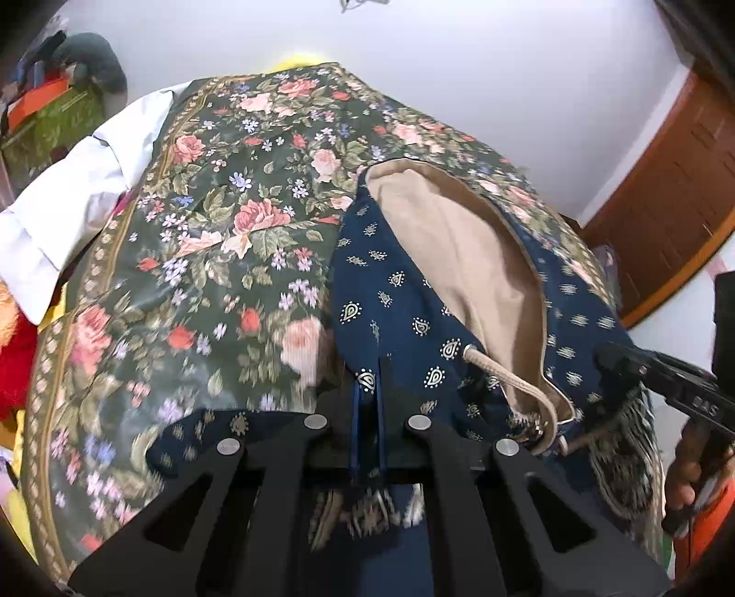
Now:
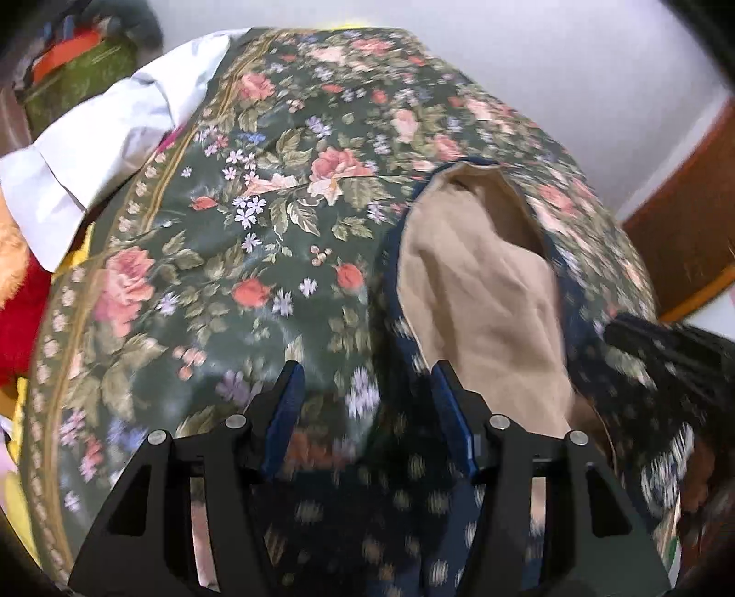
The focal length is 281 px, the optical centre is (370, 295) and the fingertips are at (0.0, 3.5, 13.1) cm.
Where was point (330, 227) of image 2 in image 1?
[240, 277]
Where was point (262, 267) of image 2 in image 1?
[187, 317]
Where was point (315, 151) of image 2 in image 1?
[237, 205]
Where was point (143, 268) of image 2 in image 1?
[102, 323]
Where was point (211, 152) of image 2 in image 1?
[150, 218]
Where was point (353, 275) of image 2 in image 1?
[252, 319]
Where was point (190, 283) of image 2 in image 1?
[136, 332]
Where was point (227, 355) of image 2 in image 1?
[165, 387]
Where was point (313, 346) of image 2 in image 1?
[229, 377]
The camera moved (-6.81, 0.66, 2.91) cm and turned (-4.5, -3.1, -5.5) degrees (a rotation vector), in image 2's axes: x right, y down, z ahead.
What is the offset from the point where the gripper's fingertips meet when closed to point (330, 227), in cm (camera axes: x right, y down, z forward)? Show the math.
In image 1: (240, 277)
Lens distortion: too large to triangulate
Depth by eye: about 19.7 cm
Right of the camera = (x - centre x) * depth / focal length = (330 - 370) * 19.7 / 281 = -2.8 cm
Down from the camera = (y - centre y) * depth / focal length = (227 - 295) * 19.7 / 281 = -4.8 cm
Offset = (right, down, depth) - fingertips = (-2.8, -4.8, 19.7) - (0.0, 3.5, 13.1) = (-2.8, -8.3, 6.6) cm
If I closed now, would that point be between the fingertips? no
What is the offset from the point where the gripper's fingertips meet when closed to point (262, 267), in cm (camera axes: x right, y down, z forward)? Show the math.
In image 1: (187, 317)
Lens distortion: too large to triangulate
Depth by eye: about 17.4 cm
Right of the camera: about -7.1 cm
Down from the camera: about -1.8 cm
Offset = (right, down, depth) - fingertips = (-7.1, -1.8, 17.4) - (0.0, 3.5, 13.1) = (-7.1, -5.3, 4.3) cm
If I closed now, would that point be between the fingertips? no
